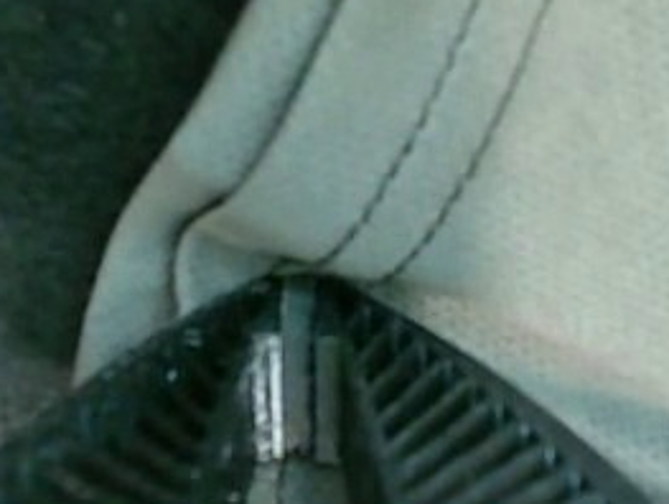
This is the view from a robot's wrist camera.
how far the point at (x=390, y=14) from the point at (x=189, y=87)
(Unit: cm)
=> 2.8 cm.
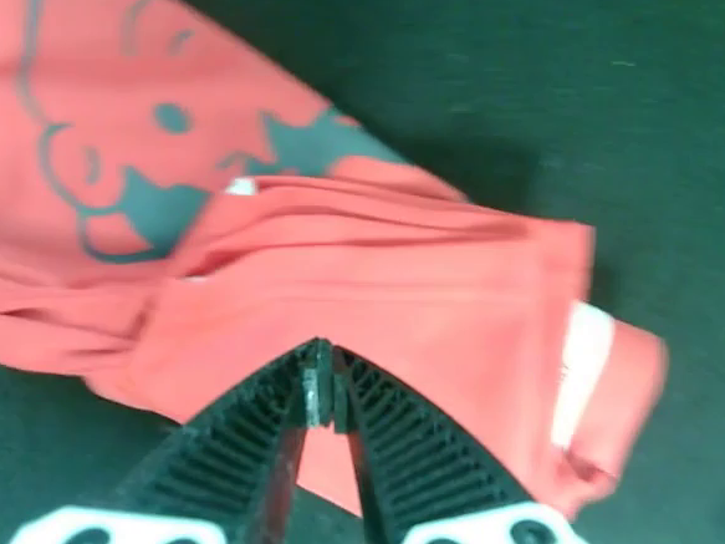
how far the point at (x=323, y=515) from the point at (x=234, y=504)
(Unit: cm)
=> 12.7 cm.
